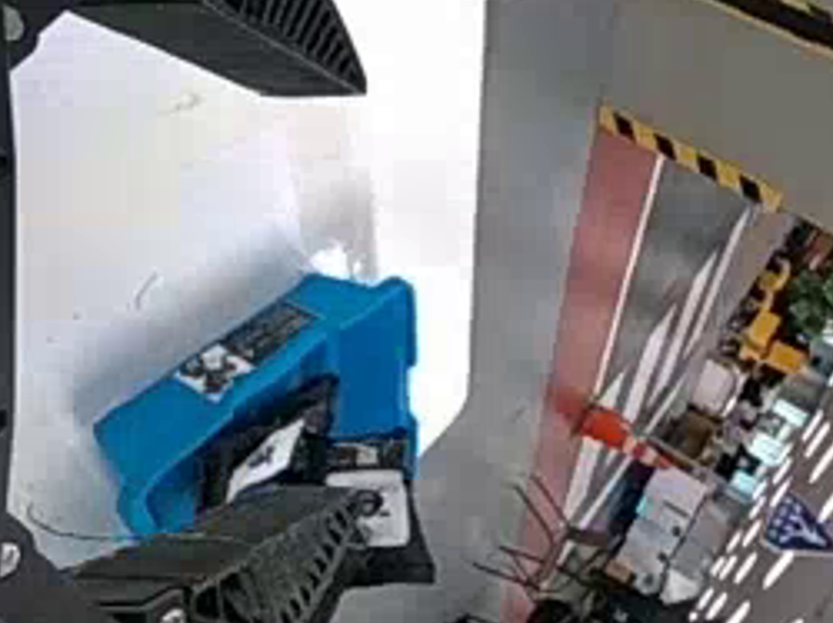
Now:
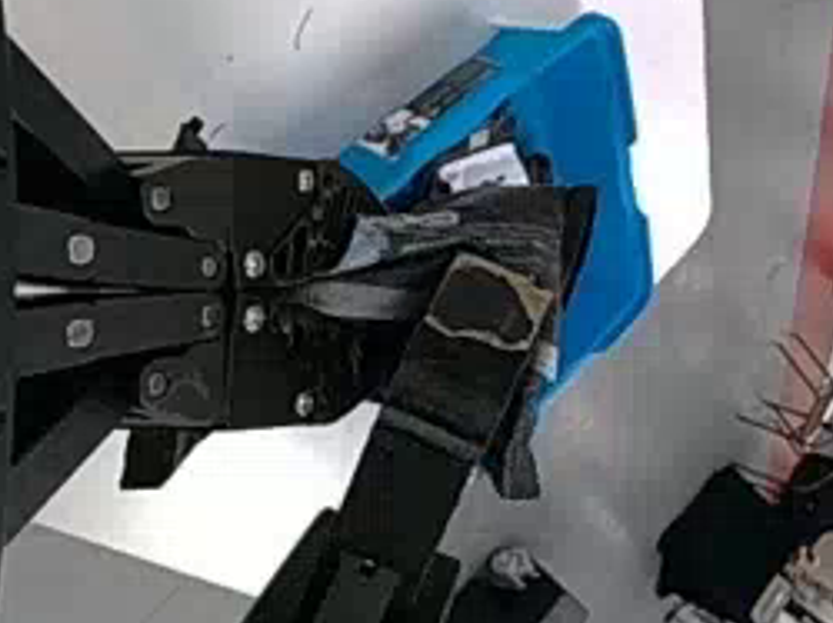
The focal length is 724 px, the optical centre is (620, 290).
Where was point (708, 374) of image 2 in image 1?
[446, 521]
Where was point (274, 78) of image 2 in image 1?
[111, 328]
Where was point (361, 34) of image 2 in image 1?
[194, 289]
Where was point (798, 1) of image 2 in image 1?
[549, 177]
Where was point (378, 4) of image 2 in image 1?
[213, 265]
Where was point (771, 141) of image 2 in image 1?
[520, 296]
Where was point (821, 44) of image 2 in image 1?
[568, 214]
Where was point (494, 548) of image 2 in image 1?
out of view
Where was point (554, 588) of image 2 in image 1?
out of view
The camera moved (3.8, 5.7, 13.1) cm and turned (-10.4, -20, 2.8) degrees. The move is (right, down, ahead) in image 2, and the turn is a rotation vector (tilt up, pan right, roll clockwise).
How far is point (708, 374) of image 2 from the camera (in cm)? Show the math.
Same point in image 1: (446, 521)
Lens distortion: small
Corrected for the turn = (446, 521) rotated by (10.4, 20, -2.8) degrees = (712, 380)
Shift in y = 380 − 374 = 6 px, too small to triangulate
Depth by eye ≈ 393.4 cm
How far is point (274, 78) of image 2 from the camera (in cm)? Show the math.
Same point in image 1: (111, 328)
Lens distortion: small
Corrected for the turn = (111, 328) rotated by (10.4, 20, -2.8) degrees = (423, 215)
Shift in x = 423 − 274 = 149 px
Pixels from centre = 423 − 620 = -197 px
Depth = (focal length × move right − pixels from centre × move ahead) / shift = (724 × 3.8 − (-197) × 13.1) / 149 = (2751.2 − (-2580.7)) / 149 = 5331.9 / 149 = 35.8 cm
